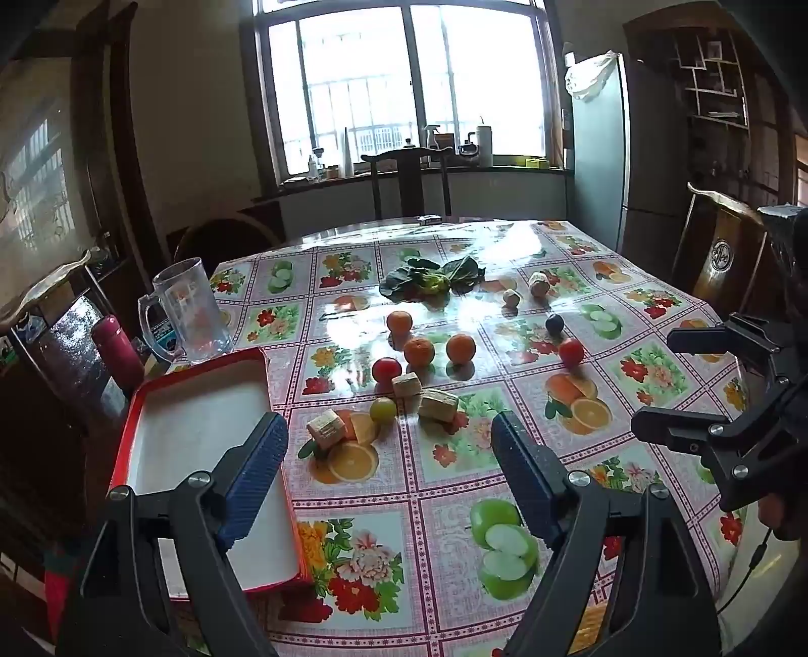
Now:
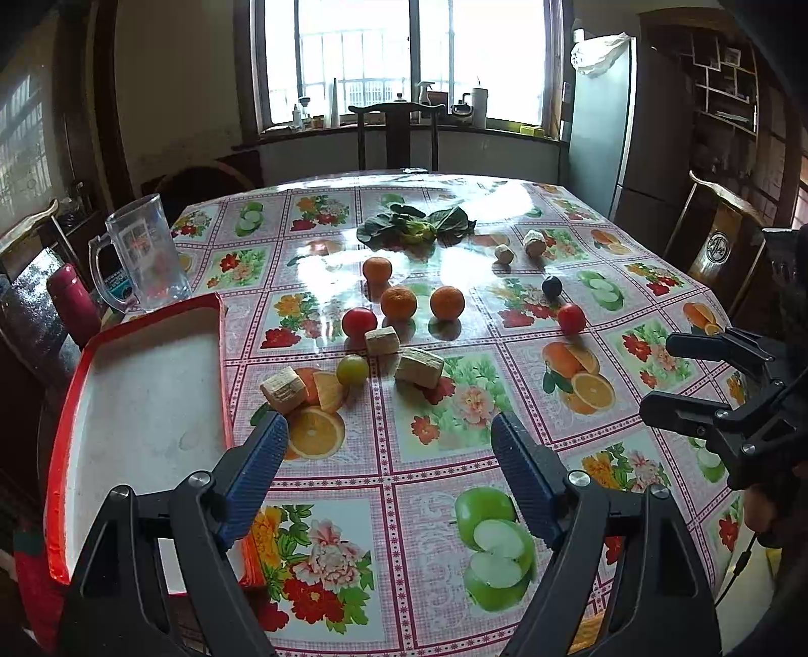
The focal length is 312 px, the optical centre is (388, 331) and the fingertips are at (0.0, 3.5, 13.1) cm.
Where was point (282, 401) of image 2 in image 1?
[325, 436]
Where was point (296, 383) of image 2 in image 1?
[337, 422]
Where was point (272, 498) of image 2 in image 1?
[319, 514]
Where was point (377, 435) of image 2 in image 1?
[405, 461]
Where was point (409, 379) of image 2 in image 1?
[430, 415]
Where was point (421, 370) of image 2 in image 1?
[439, 407]
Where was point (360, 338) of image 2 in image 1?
[388, 383]
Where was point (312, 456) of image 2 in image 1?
[352, 480]
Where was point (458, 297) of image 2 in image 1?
[470, 343]
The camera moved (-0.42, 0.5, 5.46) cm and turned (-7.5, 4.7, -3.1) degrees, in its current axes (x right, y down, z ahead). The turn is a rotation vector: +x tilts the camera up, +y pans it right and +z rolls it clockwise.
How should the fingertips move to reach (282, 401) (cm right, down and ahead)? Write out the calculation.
In image 1: (325, 436)
Lens distortion: too large to triangulate
Estimated depth ≈ 21.8 cm
Right of the camera ≈ -7.9 cm
Down from the camera ≈ 5.1 cm
Offset = (right, down, depth) − fingertips = (-7.9, 5.1, 21.8) − (0.0, 3.5, 13.1) = (-7.9, 1.6, 8.7) cm
Between the fingers? no
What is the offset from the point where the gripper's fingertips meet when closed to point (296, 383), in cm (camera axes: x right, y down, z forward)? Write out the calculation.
In image 1: (337, 422)
Lens distortion: too large to triangulate
Estimated depth ≈ 22.7 cm
Right of the camera ≈ -7.0 cm
Down from the camera ≈ 3.9 cm
Offset = (right, down, depth) − fingertips = (-7.0, 3.9, 22.7) − (0.0, 3.5, 13.1) = (-7.0, 0.4, 9.6) cm
Between the fingers? no
